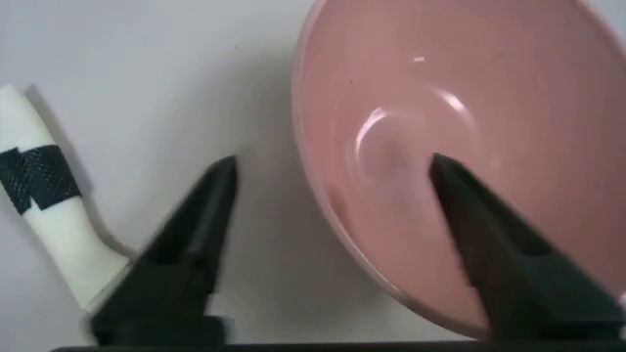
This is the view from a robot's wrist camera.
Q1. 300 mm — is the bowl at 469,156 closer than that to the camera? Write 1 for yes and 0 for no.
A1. 1

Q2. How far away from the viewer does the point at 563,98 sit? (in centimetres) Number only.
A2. 15.2

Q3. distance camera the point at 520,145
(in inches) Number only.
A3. 6.5

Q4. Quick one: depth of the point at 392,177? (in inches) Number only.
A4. 6.6

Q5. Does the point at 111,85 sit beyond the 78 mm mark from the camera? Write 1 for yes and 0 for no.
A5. 1

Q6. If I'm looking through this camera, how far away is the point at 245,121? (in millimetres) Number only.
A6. 179

